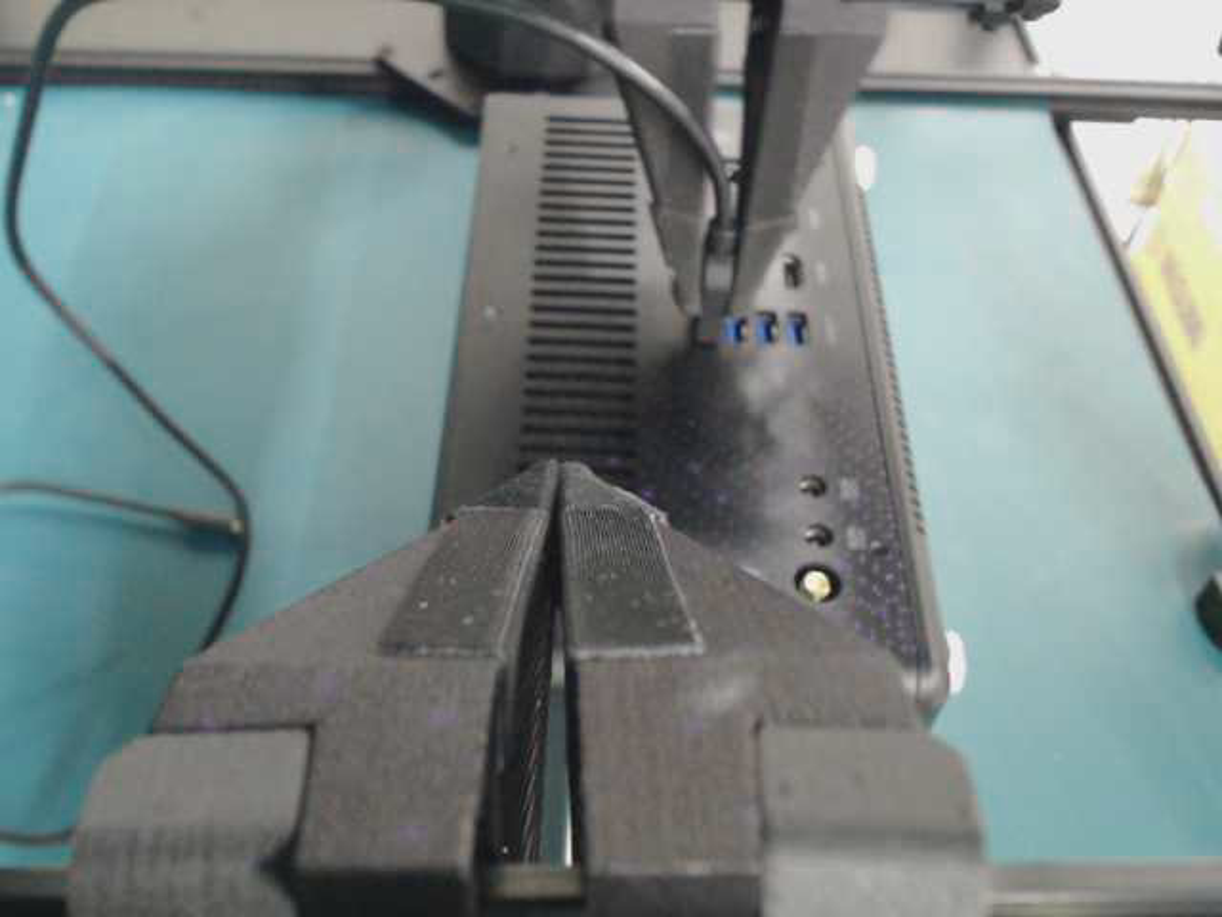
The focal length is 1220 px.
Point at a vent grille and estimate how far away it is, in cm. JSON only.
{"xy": [579, 381], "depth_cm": 32.4}
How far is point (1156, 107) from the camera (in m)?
0.777
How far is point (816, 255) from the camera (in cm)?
35.9
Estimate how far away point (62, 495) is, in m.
0.534
